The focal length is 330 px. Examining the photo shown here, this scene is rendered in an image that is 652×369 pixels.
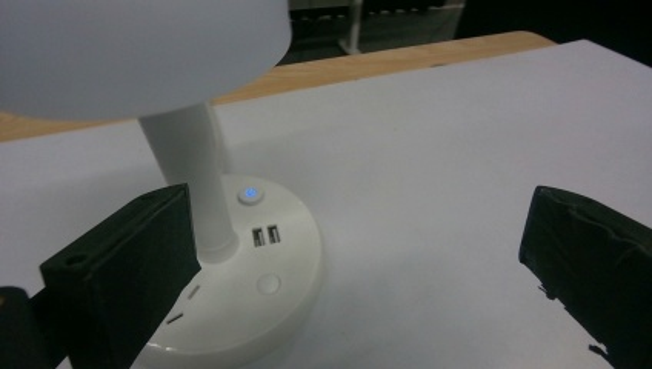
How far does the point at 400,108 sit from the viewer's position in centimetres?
34.2

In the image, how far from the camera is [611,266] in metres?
0.065

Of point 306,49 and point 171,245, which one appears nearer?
point 171,245

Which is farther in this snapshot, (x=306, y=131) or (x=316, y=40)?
(x=316, y=40)

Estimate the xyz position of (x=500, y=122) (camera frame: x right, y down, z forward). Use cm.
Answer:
(17.6, -6.3, 33.5)

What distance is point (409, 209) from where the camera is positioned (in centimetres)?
24.8

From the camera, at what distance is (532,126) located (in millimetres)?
332

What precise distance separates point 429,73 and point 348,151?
0.181 metres

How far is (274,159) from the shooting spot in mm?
278

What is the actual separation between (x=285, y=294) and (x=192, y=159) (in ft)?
0.267

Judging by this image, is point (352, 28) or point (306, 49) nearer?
point (352, 28)

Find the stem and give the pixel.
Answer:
(191,177)

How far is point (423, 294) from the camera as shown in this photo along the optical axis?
20.2 centimetres

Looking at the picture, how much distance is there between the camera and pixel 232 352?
153 mm

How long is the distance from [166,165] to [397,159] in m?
0.200

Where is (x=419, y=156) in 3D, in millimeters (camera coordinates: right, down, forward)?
(81, -25, 292)

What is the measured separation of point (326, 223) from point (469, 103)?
22.6cm

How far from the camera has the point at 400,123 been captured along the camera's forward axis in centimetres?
32.4

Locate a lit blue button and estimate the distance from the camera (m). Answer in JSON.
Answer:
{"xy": [251, 194], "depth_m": 0.208}
